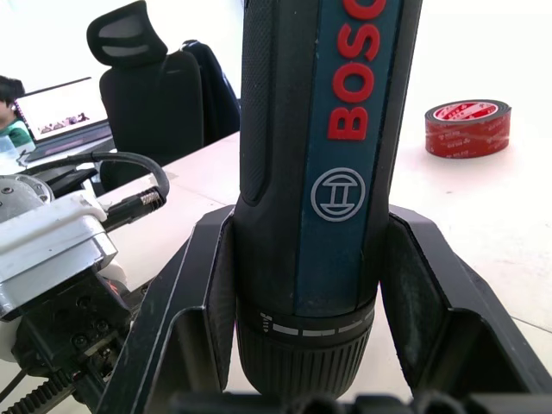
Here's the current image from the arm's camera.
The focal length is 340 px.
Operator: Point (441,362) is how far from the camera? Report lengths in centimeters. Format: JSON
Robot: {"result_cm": 6.2}
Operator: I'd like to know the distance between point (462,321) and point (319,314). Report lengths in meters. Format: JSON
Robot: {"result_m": 0.030}
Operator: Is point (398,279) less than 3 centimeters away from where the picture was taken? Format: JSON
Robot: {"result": false}
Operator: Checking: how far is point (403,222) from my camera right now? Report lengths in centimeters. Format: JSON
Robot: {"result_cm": 7.5}
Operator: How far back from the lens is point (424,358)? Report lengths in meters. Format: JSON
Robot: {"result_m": 0.063}
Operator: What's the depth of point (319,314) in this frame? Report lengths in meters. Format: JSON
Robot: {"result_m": 0.078}
